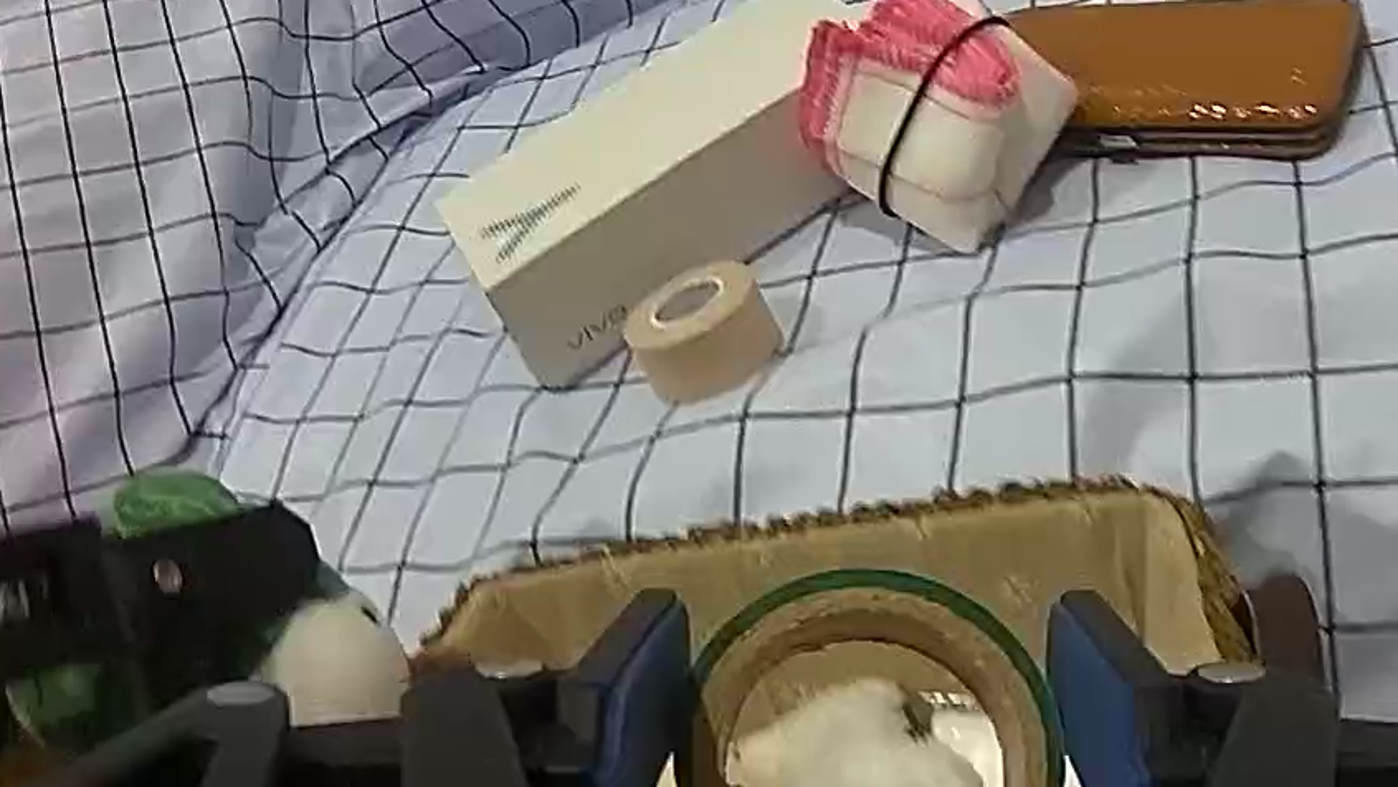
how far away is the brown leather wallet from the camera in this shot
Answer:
42.1cm
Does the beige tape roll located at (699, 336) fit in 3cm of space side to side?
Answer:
no
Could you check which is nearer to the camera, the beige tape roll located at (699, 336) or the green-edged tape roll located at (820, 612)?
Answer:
the green-edged tape roll
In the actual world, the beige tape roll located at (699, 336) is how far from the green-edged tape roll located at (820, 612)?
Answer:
28.0cm
